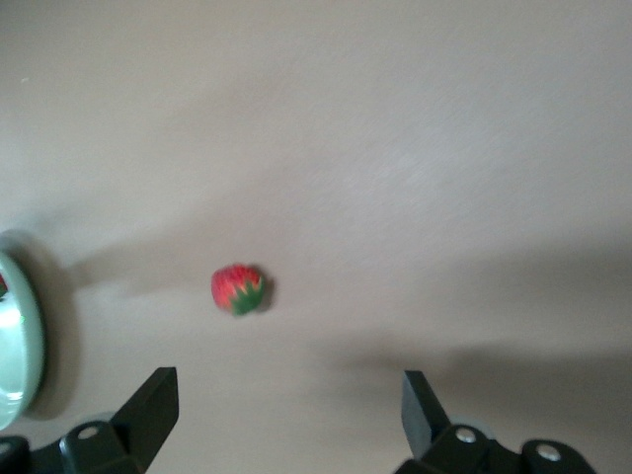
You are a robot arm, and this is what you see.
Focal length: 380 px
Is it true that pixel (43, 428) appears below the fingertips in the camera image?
yes
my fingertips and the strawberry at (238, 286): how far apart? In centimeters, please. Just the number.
10.0
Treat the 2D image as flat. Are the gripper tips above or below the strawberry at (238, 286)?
below
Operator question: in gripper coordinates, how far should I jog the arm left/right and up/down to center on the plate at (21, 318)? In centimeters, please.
left: 25.9, then down: 3.4
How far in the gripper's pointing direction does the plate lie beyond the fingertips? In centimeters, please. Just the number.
18.1
